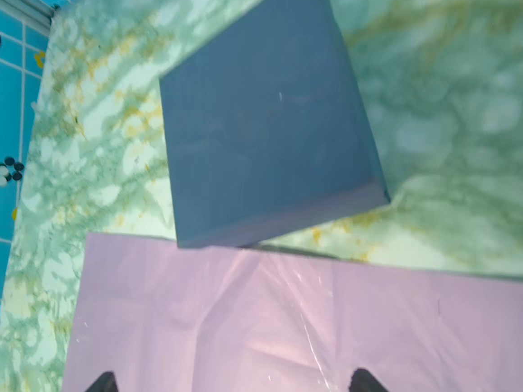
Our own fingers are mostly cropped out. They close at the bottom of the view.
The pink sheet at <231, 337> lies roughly 16.9 centimetres from the fingertips.
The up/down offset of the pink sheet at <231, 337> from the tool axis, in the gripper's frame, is 11.6 centimetres down.
